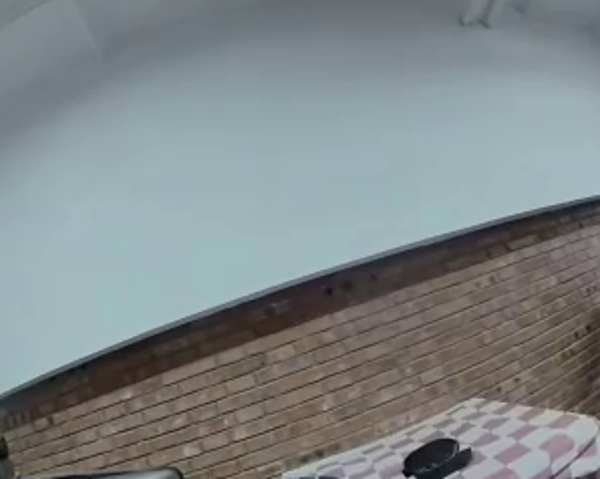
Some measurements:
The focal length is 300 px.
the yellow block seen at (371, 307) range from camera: not in this picture
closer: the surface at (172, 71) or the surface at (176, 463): the surface at (176, 463)
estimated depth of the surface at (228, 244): 44.1 inches
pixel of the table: (548, 461)
